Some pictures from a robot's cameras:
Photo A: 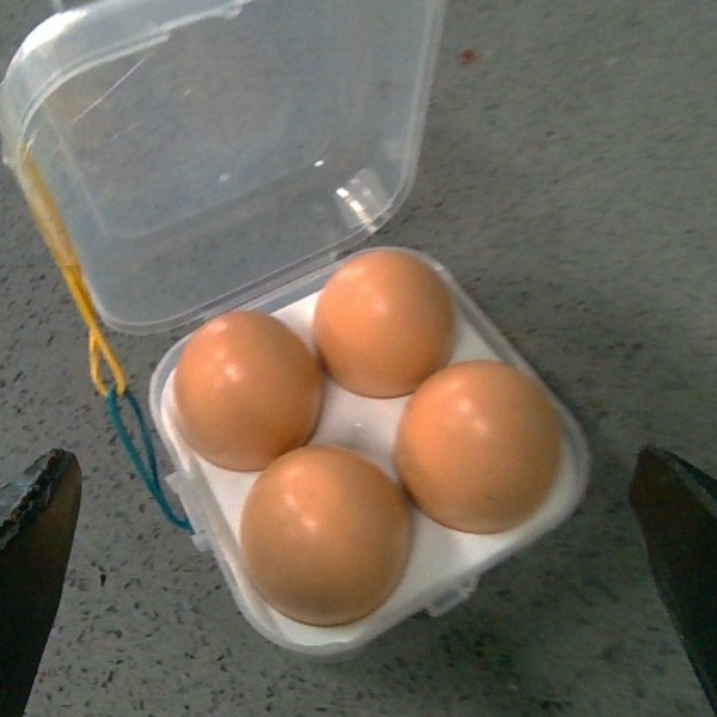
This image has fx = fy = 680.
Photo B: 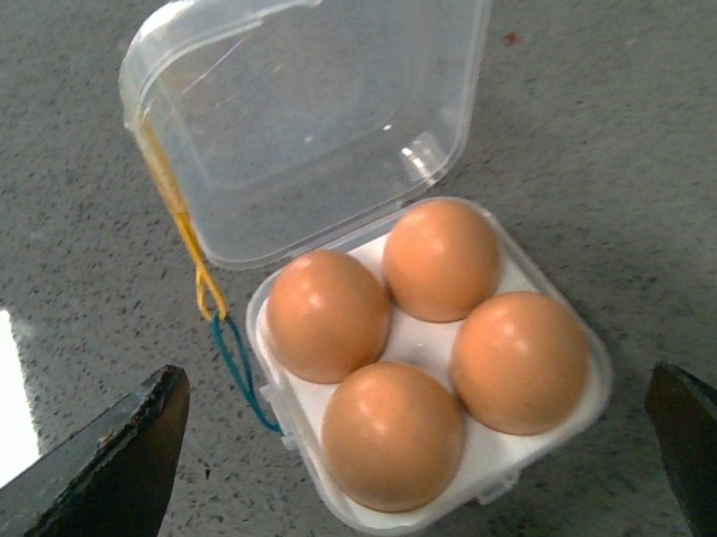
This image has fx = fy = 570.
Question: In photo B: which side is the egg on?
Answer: right

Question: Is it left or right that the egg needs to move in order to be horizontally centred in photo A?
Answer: left

